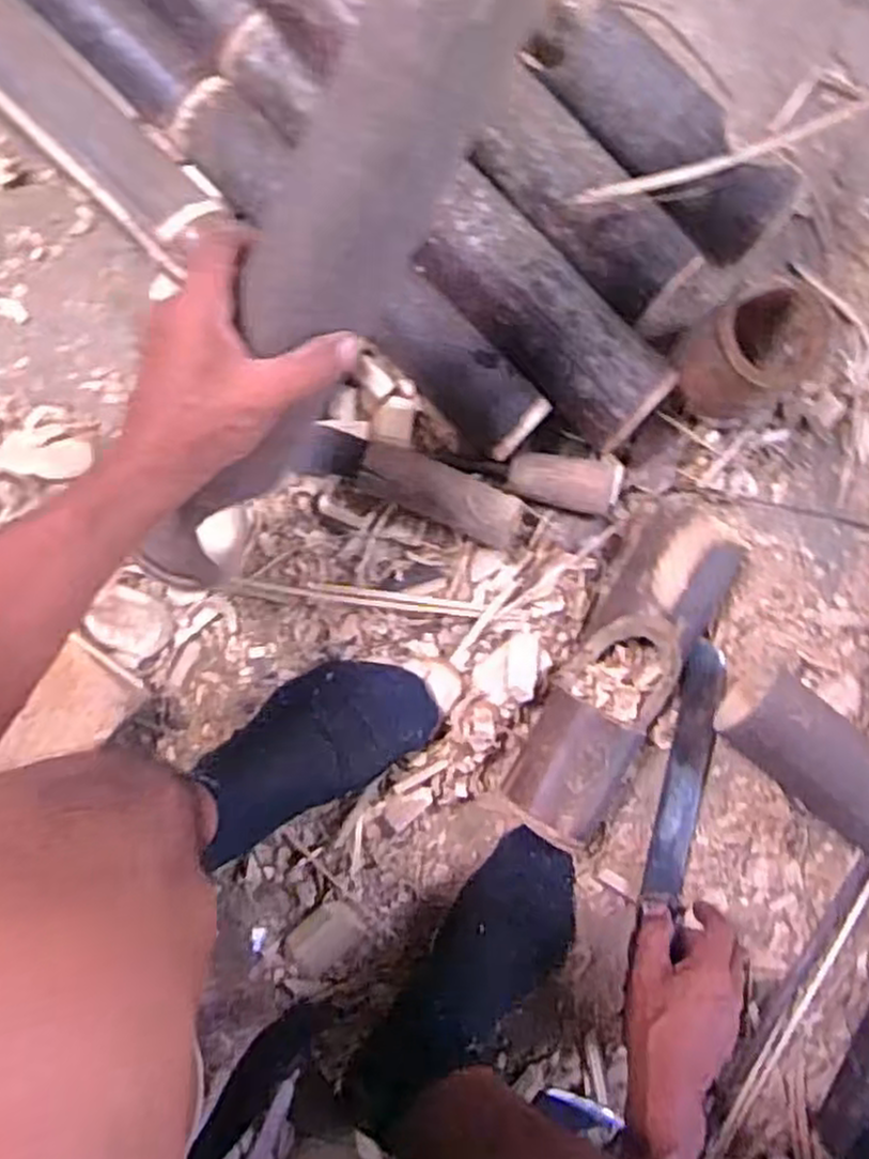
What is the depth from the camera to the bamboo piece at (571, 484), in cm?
64.6
